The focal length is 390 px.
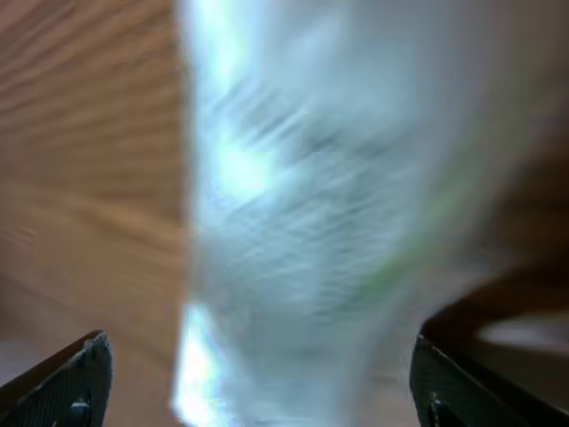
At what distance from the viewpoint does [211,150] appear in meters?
0.11

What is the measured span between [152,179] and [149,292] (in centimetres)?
5.4

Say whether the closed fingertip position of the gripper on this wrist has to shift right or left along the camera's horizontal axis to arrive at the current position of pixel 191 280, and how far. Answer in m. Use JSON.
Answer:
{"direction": "left", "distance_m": 0.029}

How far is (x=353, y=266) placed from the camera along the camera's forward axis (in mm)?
102

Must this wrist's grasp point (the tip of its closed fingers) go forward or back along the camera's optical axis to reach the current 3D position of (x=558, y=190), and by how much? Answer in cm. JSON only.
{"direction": "back", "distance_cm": 2.2}

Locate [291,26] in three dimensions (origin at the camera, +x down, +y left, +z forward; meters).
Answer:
(-0.042, -0.001, 0.087)

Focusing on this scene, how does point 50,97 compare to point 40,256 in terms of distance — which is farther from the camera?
point 40,256

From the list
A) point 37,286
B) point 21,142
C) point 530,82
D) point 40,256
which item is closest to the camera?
point 530,82

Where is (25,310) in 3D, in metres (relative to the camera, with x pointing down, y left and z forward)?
(0.068, 0.182, 0.258)

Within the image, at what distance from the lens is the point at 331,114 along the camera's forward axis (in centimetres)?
9.0

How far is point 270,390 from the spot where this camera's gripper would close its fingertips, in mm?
55

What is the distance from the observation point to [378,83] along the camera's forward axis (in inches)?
3.24

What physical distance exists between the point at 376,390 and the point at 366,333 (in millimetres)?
20

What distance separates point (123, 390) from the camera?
214 mm

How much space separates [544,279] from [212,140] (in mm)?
87

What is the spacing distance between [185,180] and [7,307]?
9.82 inches

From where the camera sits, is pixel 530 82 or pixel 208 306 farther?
pixel 208 306

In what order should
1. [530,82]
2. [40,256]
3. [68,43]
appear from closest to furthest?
[530,82] < [68,43] < [40,256]

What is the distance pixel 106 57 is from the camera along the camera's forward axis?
12.2 centimetres

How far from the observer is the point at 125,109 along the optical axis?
0.13 metres

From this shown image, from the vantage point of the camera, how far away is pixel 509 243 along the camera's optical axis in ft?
0.26

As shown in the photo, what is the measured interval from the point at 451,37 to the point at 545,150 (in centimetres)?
2.7

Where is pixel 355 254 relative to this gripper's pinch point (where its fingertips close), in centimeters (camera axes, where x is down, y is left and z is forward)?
(-2.4, -2.4, 0.6)

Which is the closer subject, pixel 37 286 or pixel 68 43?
pixel 68 43

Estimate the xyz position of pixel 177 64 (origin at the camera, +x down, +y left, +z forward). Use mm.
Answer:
(-43, 31, 108)

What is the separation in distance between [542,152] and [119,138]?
0.405ft

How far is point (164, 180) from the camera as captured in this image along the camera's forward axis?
0.424 ft
